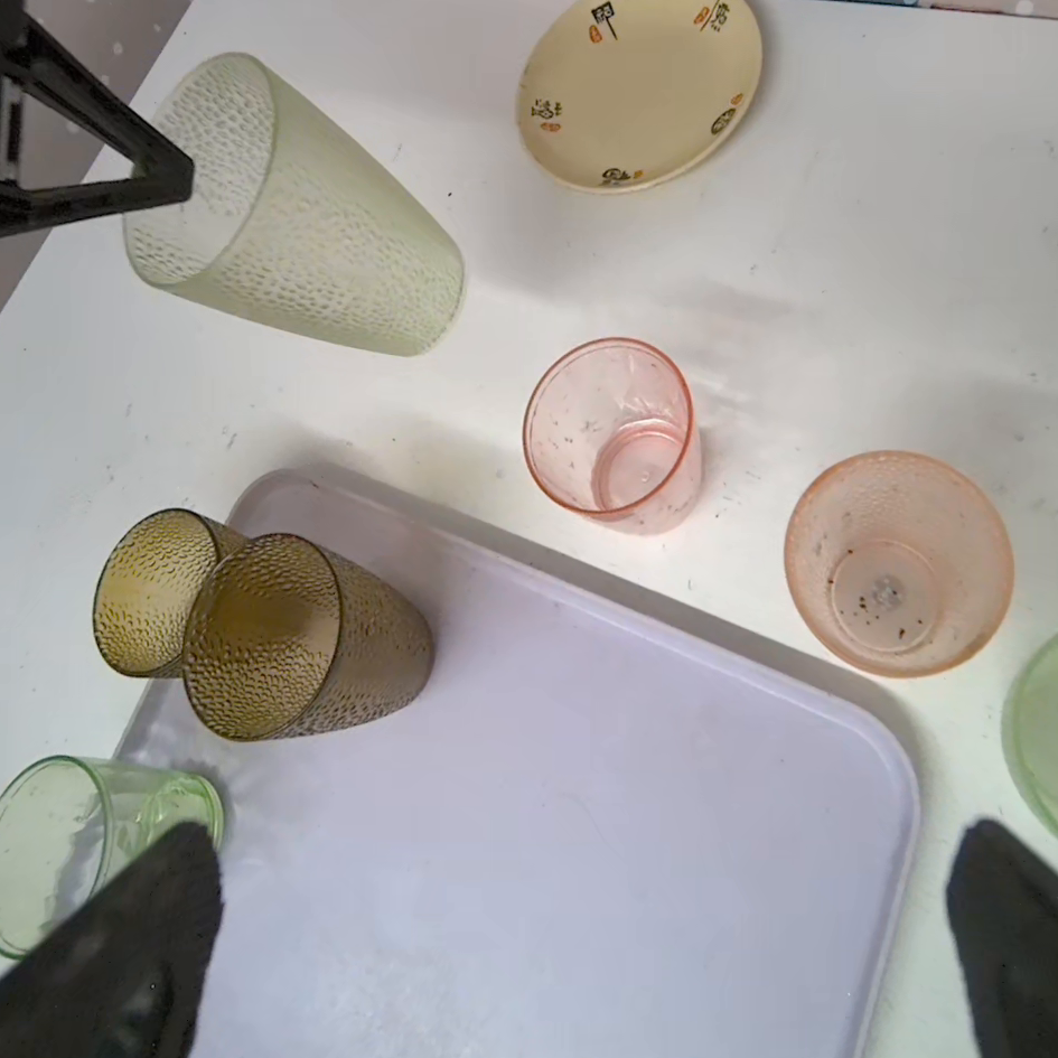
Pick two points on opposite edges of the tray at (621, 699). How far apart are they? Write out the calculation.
Physical size: about 38.6 cm
Edge pixels: (132, 723), (857, 1049)
Apparent size = sqrt((857 - 132)^2 + (1049 - 723)^2) = 795 px
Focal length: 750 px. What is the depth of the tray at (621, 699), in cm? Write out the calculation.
Depth = focal length * physical size / apparent size = 750 * 38.6 / 795 = 36.4 cm
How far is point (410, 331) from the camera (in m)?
0.330
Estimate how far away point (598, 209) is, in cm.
44.8
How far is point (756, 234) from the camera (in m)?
0.410
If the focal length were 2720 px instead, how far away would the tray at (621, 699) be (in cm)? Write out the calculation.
Depth = focal length * physical size / apparent size = 2720 * 38.6 / 795 = 132.1 cm
